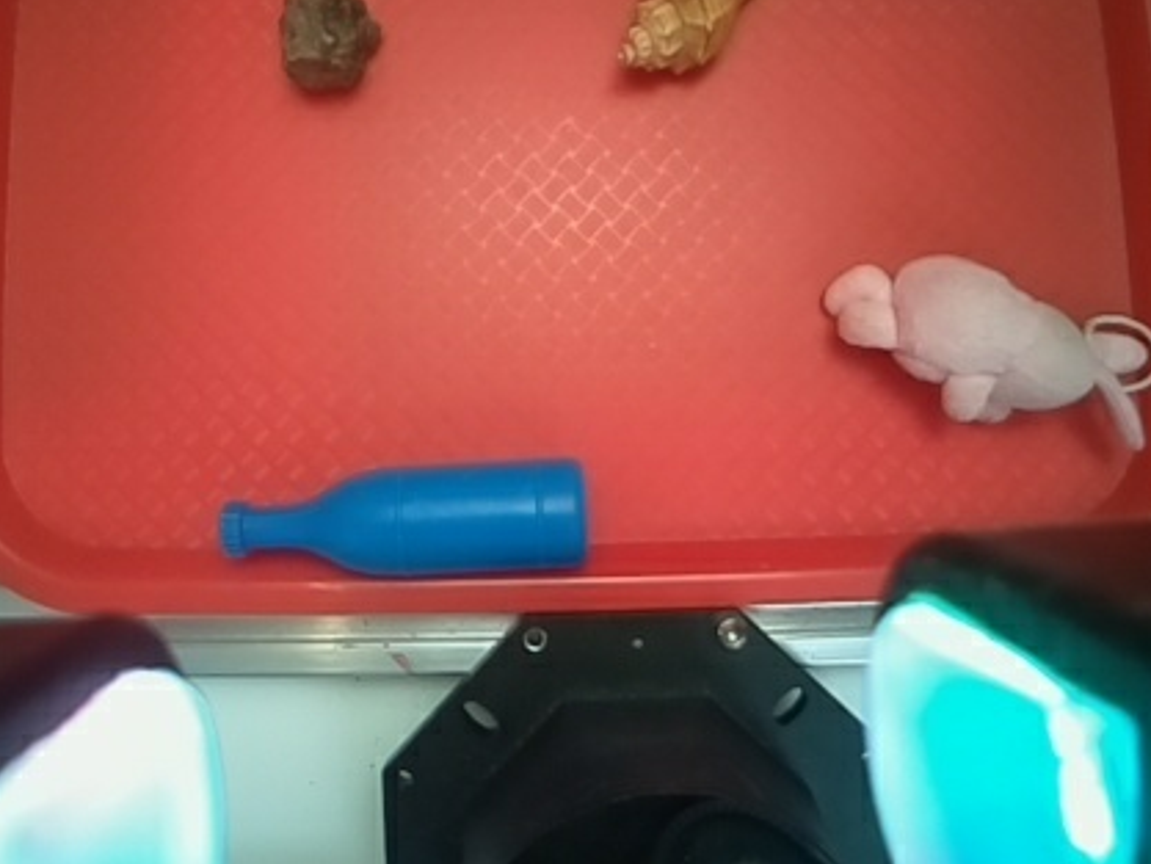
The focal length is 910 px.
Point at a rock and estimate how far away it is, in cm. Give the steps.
Position in the image: (332, 31)
Opposite edges: (280, 35), (379, 35)
Apparent size = 379 - 280 = 99 px
True size: about 3.1 cm
Distance = focal length * true size / apparent size = 910 * 3.1 / 99 = 28.5 cm
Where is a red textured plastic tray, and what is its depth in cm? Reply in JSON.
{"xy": [545, 307], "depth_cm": 29.5}
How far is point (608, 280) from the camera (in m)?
0.295
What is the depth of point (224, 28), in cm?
30.4
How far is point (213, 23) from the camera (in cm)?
30.4
